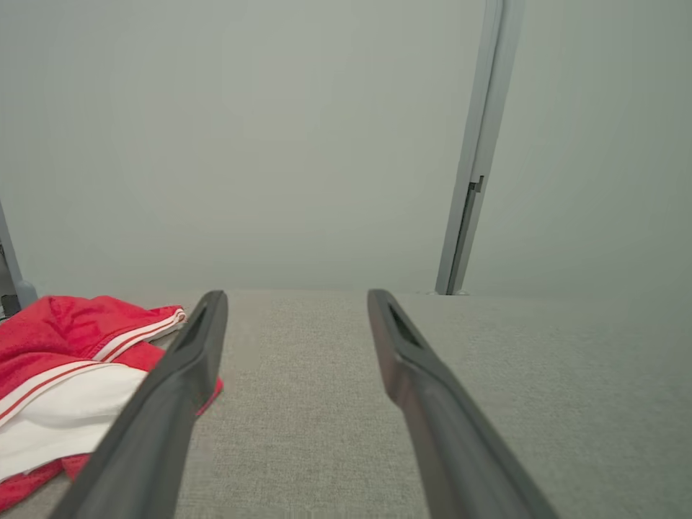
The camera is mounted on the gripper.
**distance from camera to point (548, 413)?**
approx. 11.9 in

**Point (514, 290) and point (271, 435): which is further from the camera?**
point (514, 290)

**Estimate how far from the lens point (638, 280) is.**
approx. 34.0 in

**What's the camera depth reading for point (548, 178)?**
approx. 30.2 in

**Distance of point (688, 427) from the lens?**
approx. 11.9 in

**What depth does the camera see point (42, 199) at?**
approx. 25.8 in

**How far are point (548, 413) and point (42, 199) from each other?**
approx. 35.3 in

